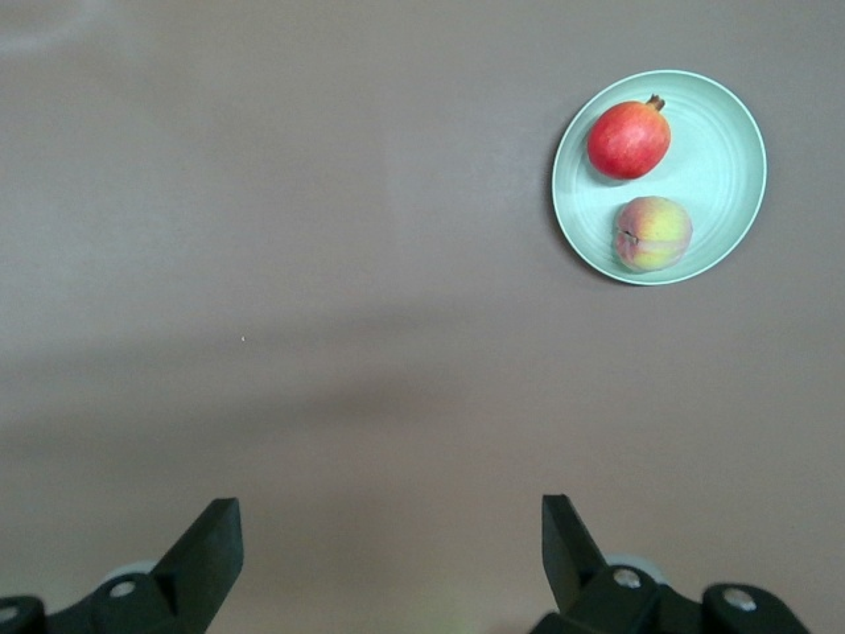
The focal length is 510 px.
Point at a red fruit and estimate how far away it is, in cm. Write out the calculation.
Position in the image: (629, 139)
Edges: (621, 103), (636, 177)
Apparent size = sqrt((636 - 621)^2 + (177 - 103)^2) = 76 px
True size ≈ 7.4 cm
Distance from the camera = focal length * true size / apparent size = 510 * 7.4 / 76 = 49.7 cm
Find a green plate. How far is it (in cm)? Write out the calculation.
Position in the image: (710, 171)
Edges: (580, 256), (737, 99)
Apparent size = sqrt((737 - 580)^2 + (256 - 99)^2) = 222 px
True size ≈ 23.0 cm
Distance from the camera = focal length * true size / apparent size = 510 * 23.0 / 222 = 52.8 cm
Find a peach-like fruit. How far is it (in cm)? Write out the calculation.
Position in the image: (652, 225)
Edges: (654, 196), (654, 270)
Apparent size = 270 - 196 = 74 px
True size ≈ 7.7 cm
Distance from the camera = focal length * true size / apparent size = 510 * 7.7 / 74 = 53.1 cm
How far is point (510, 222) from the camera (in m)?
0.591
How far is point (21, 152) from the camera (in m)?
0.617
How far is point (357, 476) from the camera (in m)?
0.659
